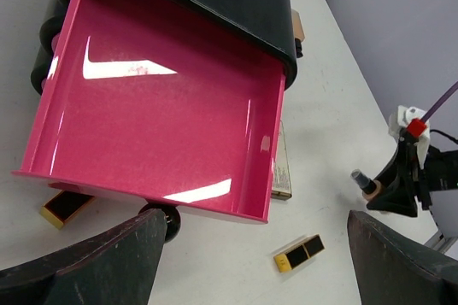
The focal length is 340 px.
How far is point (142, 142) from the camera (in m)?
0.254
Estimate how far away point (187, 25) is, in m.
0.273
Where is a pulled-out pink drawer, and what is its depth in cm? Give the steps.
Location: (160, 108)
Edges: (51, 67), (277, 133)
Size in the image = √((277 − 51)² + (133 − 67)²) = 235 px
Physical size ≈ 17.1 cm
Distance from the camera = focal length × physical size ÷ size in the image = 340 × 17.1 ÷ 235 = 24.7 cm
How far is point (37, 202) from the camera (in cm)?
29.1
